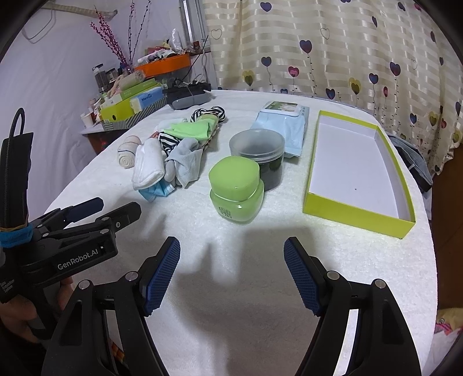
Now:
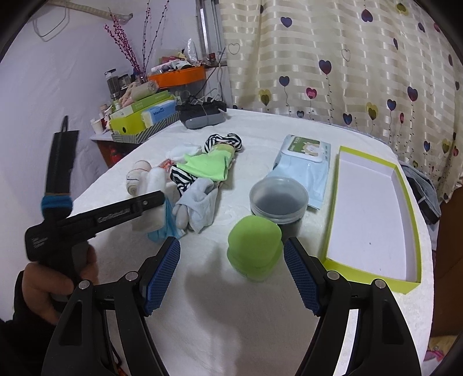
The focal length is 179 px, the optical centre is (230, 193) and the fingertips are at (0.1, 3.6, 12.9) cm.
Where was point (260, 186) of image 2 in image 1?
[239, 136]
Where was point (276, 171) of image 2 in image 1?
[254, 125]
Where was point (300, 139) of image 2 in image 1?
[278, 102]
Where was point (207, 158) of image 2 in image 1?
[192, 124]
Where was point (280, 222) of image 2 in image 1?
[260, 161]
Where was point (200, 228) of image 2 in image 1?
[187, 182]
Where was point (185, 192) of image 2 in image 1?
[171, 151]
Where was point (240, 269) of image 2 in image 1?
[224, 207]
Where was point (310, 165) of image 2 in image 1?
[286, 118]
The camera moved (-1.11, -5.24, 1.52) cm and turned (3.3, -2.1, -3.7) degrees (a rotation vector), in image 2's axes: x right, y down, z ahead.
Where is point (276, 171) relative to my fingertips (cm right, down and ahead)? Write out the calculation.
Match in image 1: (254, 125)
Lens distortion: too large to triangulate
Depth ≈ 24.1 cm
Right of the camera ≈ 6.4 cm
Down from the camera ≈ -3.1 cm
Offset = (right, down, depth) - fingertips = (6.4, -3.1, 24.1) - (0.1, 3.6, 12.9) = (6.3, -6.7, 11.2) cm
If I closed now, would that point be between the fingertips? no
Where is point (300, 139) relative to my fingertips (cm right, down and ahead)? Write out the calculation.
Match in image 1: (278, 102)
Lens distortion: too large to triangulate
Depth ≈ 28.7 cm
Right of the camera ≈ 12.4 cm
Down from the camera ≈ -9.6 cm
Offset = (right, down, depth) - fingertips = (12.4, -9.6, 28.7) - (0.1, 3.6, 12.9) = (12.3, -13.2, 15.8) cm
If I closed now, would that point be between the fingertips? no
